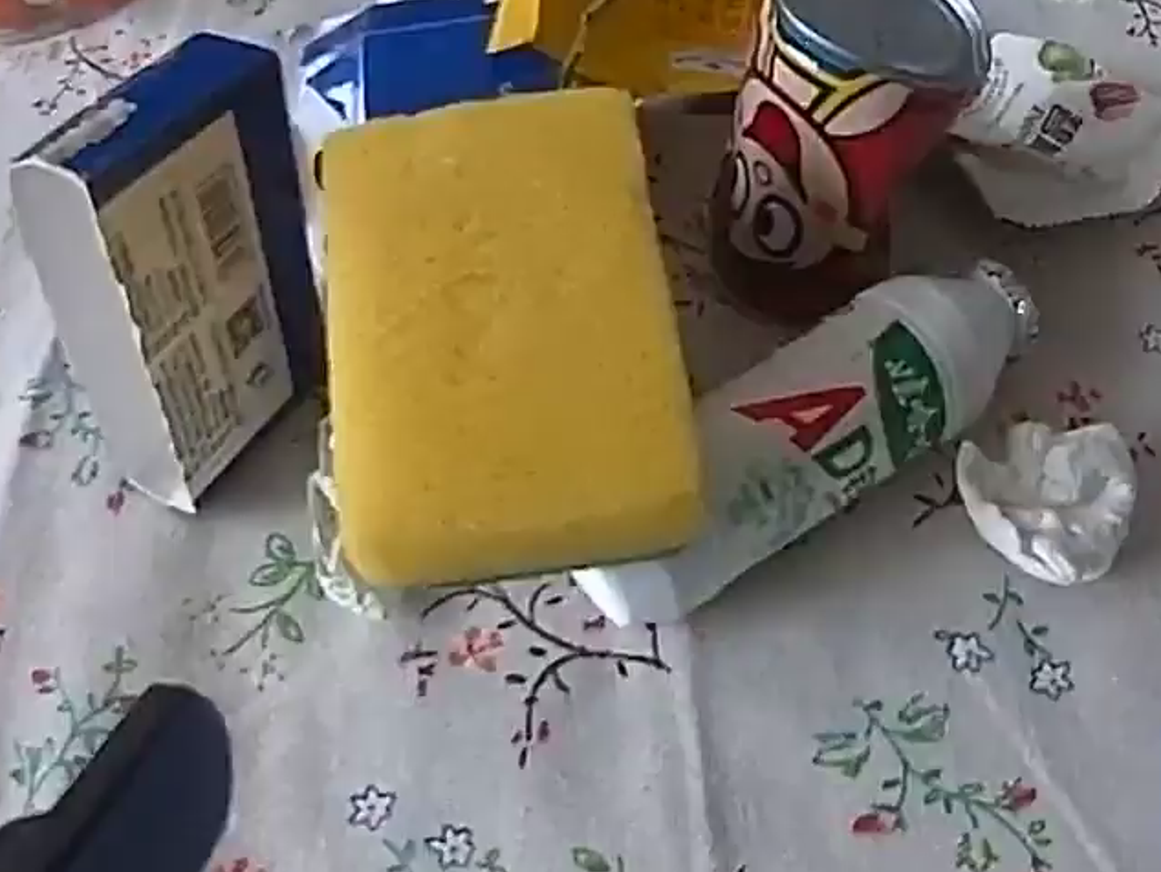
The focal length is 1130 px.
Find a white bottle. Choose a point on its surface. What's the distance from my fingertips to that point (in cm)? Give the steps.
Where the fingertips would meet: at (693, 676), depth ~ 13.1 cm
White bottle: at (896, 376), depth ~ 22.5 cm
Forward = object depth - fingertip depth = 22.5 - 13.1 = 9.4 cm
Right of the fingertips ~ 4.1 cm
Down from the fingertips ~ -3.6 cm
Straight-line distance = sqrt(forward**2 + right**2 + down**2) = sqrt(9.4**2 + 4.1**2 + (-3.6)**2) = 10.9 cm
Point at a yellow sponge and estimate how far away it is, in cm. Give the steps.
Pixel: (509, 376)
Edge pixels: (328, 361), (673, 314)
Apparent size = sqrt((673 - 328)**2 + (361 - 314)**2) = 348 px
Real size ~ 5.8 cm
Distance from the camera = focal length * real size / apparent size = 1130 * 5.8 / 348 = 18.8 cm
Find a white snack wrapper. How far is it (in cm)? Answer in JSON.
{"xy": [1059, 143], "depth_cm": 30.4}
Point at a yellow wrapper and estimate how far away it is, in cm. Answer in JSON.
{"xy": [630, 4], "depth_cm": 28.9}
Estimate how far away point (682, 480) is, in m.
0.175
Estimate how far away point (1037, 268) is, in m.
0.287
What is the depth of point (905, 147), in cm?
22.4
